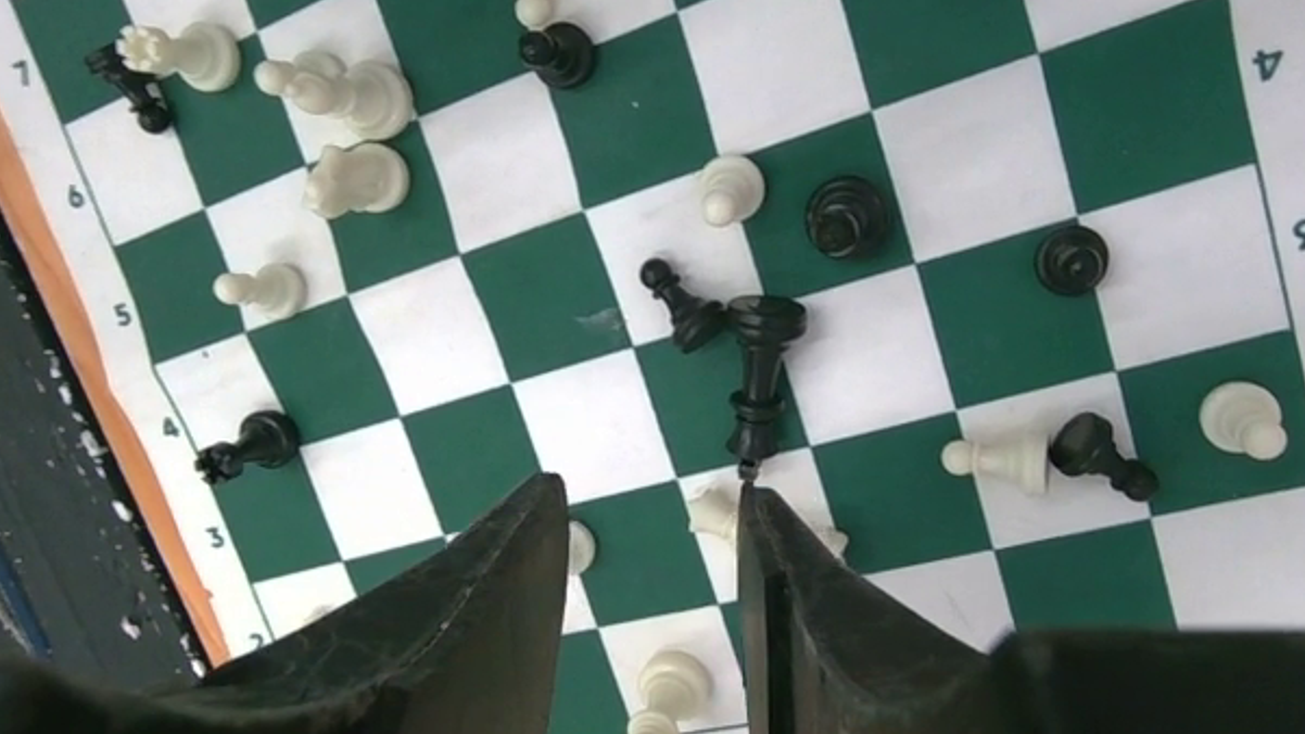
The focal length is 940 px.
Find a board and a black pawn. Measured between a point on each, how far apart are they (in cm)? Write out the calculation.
Board: at (1112, 90), depth ≈ 20.1 cm
Black pawn: at (1082, 452), depth ≈ 21.2 cm
Gap in the image plane ≈ 7.9 cm
Depth gap = 21.2 - 20.1 = 1.1 cm
Total distance = sqrt(gap in the image plane^2 + depth gap^2) = sqrt(7.9^2 + 1.1^2) = 8.0 cm
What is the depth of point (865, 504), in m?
0.237
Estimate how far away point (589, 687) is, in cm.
27.1
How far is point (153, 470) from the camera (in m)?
0.292
